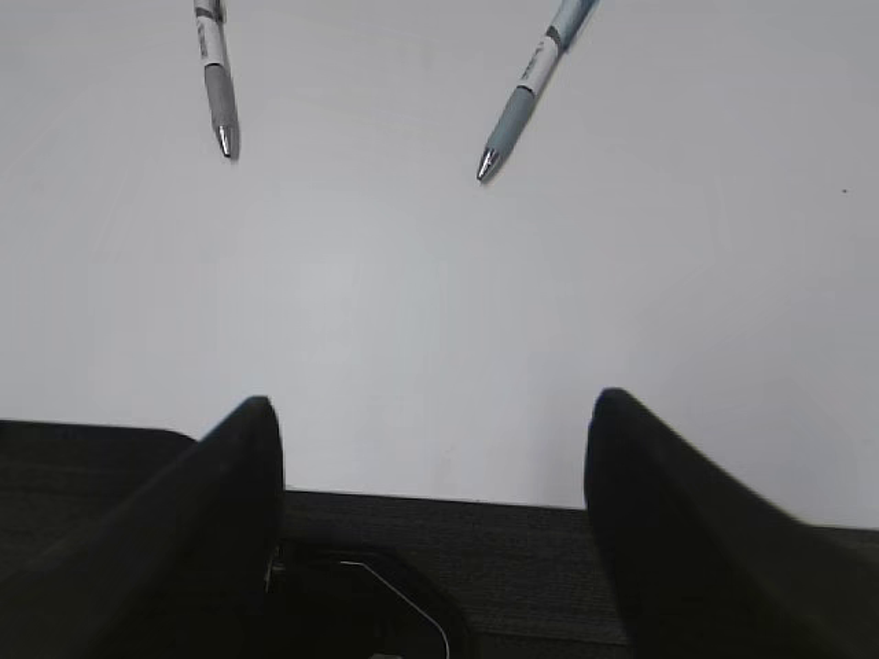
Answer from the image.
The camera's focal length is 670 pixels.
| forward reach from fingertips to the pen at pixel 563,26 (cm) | 28.5 |
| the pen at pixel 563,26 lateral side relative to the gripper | right |
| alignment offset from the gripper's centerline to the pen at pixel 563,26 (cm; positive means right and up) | (7.4, 5.8) |
